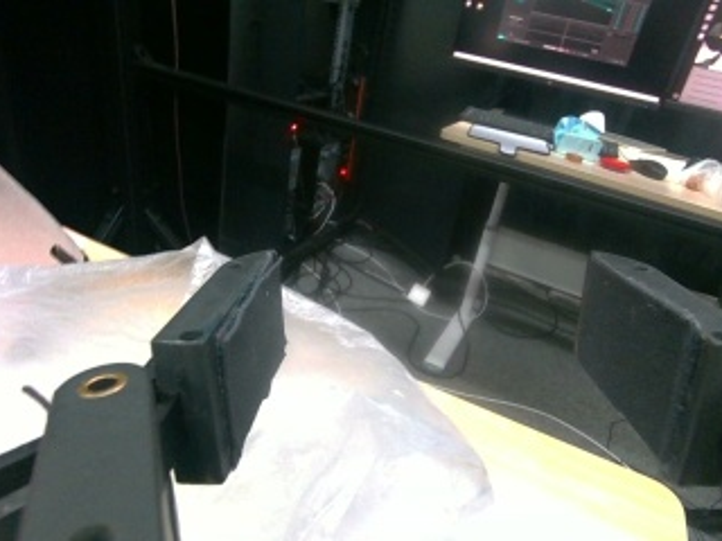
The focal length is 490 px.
The surface at column 648, row 116 and the surface at column 339, row 131: which one is nearer to the camera?
the surface at column 339, row 131
Find a desk and give the pixel.
column 637, row 179
